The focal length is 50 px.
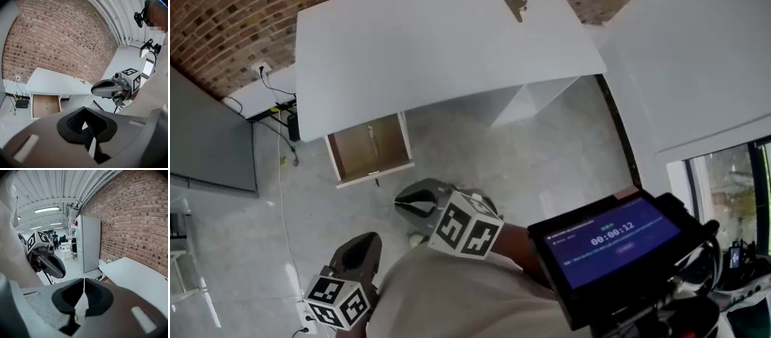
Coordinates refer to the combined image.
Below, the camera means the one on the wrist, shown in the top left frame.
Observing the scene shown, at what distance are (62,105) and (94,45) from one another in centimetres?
169.8

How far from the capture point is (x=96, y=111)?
85 millimetres

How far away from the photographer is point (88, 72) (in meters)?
1.381

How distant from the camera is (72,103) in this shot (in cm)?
121.8

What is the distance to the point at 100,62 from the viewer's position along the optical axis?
4.743 ft

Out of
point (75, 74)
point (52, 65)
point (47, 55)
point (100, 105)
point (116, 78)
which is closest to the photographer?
point (116, 78)

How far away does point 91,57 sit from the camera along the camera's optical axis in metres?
1.171

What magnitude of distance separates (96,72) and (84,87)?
0.929 m

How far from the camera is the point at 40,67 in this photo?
670 millimetres

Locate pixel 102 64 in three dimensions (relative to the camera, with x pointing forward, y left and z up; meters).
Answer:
(1.546, -0.624, 0.659)

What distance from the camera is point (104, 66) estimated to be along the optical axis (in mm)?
1643

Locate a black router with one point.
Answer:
(21, 103)

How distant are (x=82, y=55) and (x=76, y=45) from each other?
0.245 metres

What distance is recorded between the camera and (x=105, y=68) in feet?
5.792

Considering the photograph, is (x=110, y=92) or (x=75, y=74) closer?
(x=110, y=92)

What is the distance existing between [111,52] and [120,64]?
0.540m

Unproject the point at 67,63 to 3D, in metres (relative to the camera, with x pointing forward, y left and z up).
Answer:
(0.934, 0.329, 0.423)

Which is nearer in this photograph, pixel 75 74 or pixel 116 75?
pixel 116 75
